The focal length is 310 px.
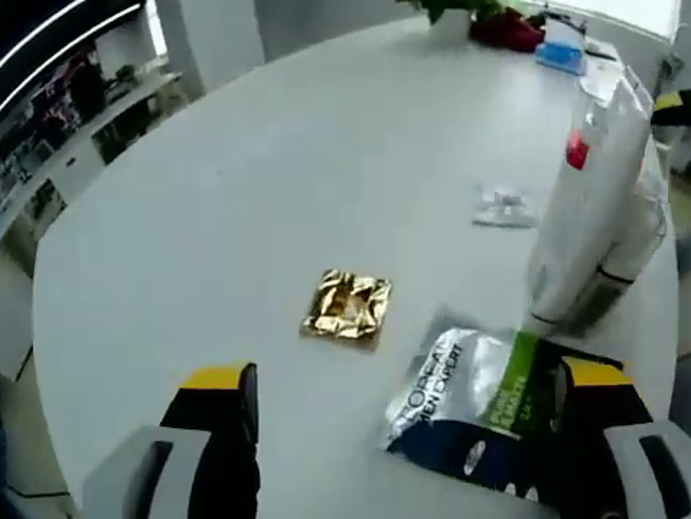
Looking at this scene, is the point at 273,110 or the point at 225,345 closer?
the point at 225,345

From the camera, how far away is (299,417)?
0.20m

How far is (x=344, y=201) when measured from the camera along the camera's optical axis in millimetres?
328

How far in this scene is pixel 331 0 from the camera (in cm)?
201.2

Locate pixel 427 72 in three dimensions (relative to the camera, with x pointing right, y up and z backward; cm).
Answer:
(16.8, 41.1, -56.5)

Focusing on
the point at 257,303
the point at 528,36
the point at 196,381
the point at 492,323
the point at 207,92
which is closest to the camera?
the point at 196,381

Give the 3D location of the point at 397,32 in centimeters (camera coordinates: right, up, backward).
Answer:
(17.1, 90.6, -96.6)

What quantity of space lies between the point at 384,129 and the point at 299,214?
0.20 metres

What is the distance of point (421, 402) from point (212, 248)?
0.27m

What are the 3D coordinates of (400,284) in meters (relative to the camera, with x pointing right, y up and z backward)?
(0.045, -0.021, -0.247)

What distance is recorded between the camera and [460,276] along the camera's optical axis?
0.782 ft

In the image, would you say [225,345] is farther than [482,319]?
Yes

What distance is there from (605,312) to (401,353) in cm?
14.5

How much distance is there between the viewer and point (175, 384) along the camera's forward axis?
0.746ft

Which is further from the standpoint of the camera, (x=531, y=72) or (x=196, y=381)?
(x=531, y=72)

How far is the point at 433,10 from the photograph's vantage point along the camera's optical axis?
63.9 centimetres

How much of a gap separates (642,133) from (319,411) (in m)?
0.24

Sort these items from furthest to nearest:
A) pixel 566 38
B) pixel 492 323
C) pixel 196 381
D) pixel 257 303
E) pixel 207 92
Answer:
1. pixel 207 92
2. pixel 566 38
3. pixel 257 303
4. pixel 492 323
5. pixel 196 381

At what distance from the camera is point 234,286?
283mm

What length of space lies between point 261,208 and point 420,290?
21.1 cm

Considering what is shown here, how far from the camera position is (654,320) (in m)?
0.16

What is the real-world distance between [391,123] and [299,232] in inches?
9.42

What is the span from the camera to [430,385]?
18.8cm
